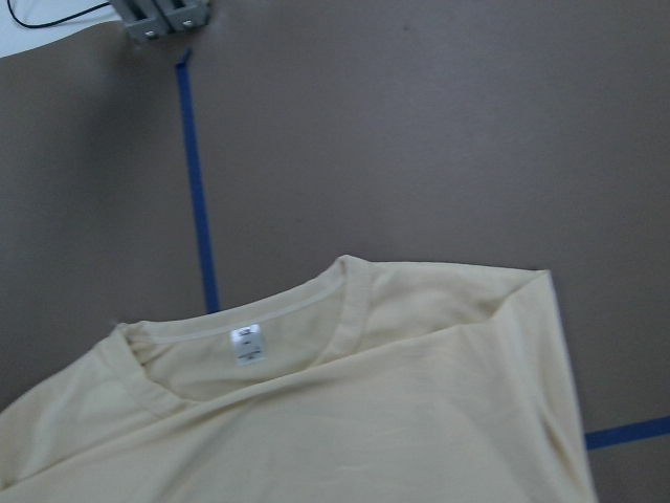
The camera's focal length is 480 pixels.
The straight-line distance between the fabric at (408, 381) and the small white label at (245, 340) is 0.118 m.
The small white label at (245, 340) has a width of 0.021 m.
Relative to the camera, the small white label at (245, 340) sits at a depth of 0.346 m.
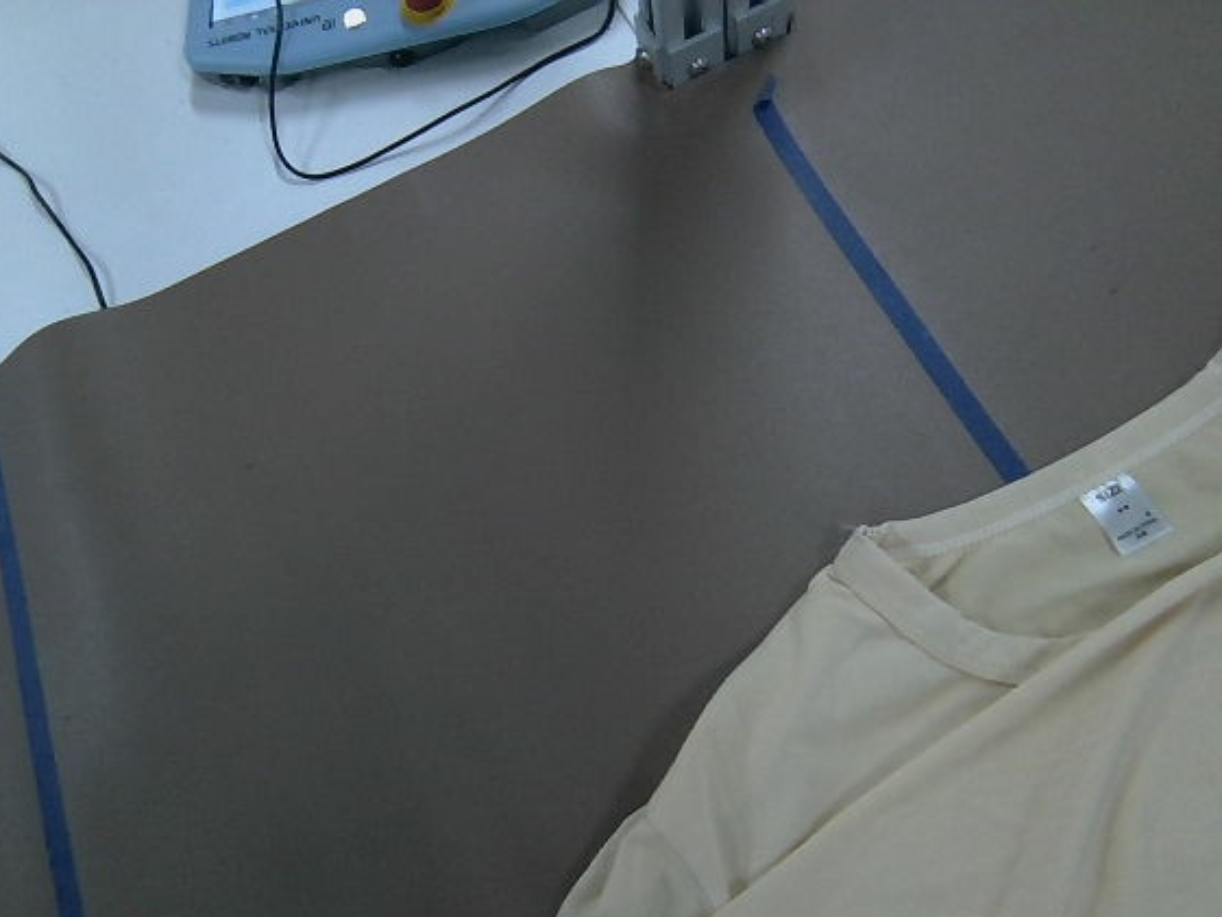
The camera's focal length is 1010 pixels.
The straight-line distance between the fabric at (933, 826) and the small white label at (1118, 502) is 0.137 m.
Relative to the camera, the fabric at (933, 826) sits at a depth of 0.338 m.
